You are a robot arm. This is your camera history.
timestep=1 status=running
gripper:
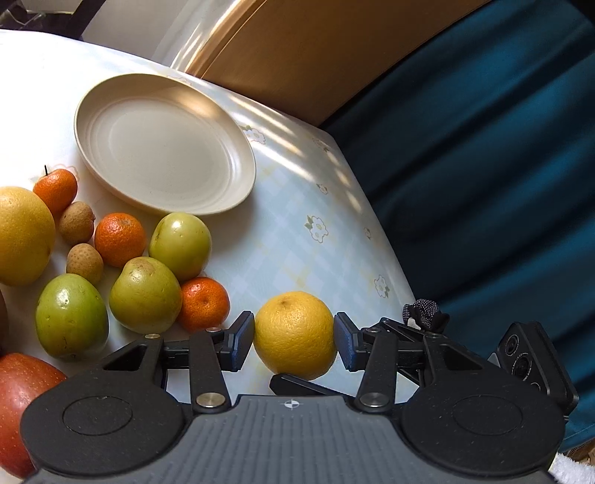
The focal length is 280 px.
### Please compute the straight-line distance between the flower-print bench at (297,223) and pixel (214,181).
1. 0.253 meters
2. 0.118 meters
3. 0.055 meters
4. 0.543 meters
2. 0.118 meters

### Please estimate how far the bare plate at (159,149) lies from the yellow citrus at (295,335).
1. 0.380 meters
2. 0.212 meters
2. 0.212 meters

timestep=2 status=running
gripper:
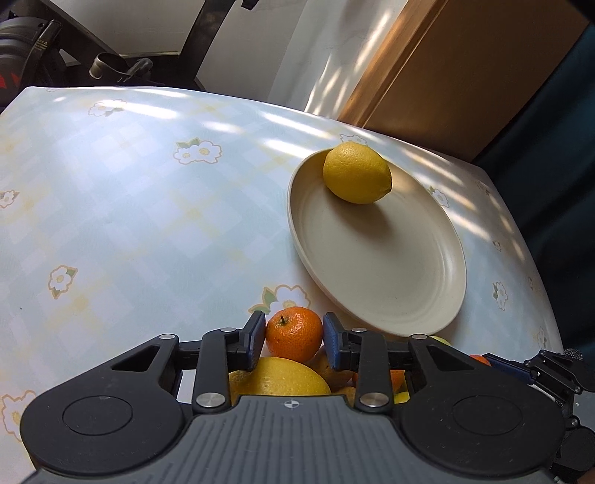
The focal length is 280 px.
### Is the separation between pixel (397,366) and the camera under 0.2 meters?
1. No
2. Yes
2. Yes

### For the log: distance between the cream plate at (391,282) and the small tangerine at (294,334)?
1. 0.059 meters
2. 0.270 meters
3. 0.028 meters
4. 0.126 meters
4. 0.126 meters

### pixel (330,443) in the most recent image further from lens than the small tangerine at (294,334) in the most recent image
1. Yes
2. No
2. No

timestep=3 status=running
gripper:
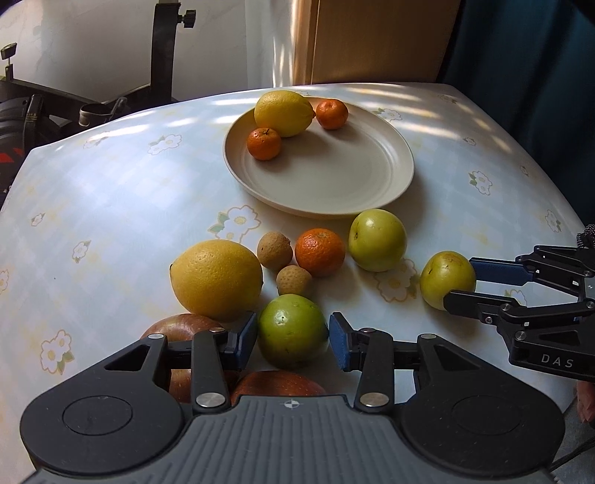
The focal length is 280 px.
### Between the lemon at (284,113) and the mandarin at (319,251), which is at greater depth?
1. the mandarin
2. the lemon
2. the lemon

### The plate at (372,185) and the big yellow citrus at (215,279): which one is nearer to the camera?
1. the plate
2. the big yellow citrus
2. the big yellow citrus

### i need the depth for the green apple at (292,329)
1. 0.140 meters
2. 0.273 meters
1. 0.140 meters

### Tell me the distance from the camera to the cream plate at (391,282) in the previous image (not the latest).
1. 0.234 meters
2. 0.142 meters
1. 0.234 meters

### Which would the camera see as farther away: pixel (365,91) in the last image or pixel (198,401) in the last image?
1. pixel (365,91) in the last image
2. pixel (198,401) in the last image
1. pixel (365,91) in the last image

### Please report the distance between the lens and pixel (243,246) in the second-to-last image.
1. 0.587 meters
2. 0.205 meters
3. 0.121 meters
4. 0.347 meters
2. 0.205 meters

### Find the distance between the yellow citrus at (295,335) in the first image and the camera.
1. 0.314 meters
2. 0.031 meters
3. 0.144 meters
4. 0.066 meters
3. 0.144 meters

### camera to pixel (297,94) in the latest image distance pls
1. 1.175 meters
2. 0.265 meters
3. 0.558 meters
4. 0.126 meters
2. 0.265 meters

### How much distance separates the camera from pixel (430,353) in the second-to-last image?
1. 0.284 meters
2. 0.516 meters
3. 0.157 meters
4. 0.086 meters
4. 0.086 meters

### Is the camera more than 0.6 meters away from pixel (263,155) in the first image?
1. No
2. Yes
1. No

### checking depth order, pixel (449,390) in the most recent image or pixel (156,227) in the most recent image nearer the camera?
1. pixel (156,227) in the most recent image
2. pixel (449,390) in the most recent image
2. pixel (449,390) in the most recent image

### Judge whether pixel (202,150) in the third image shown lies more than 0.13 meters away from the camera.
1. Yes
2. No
1. Yes

